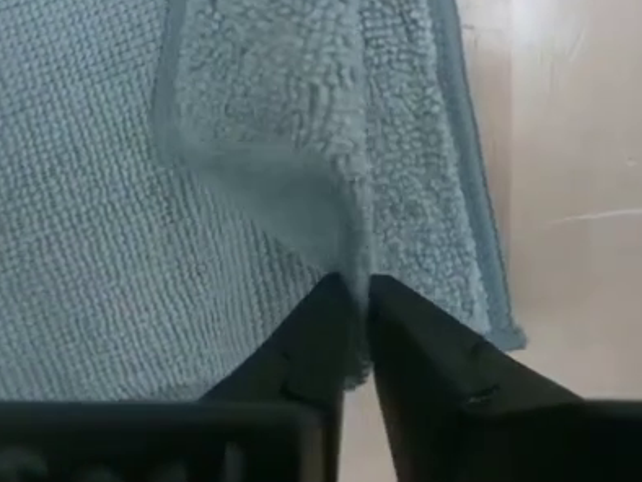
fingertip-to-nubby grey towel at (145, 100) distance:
6 cm
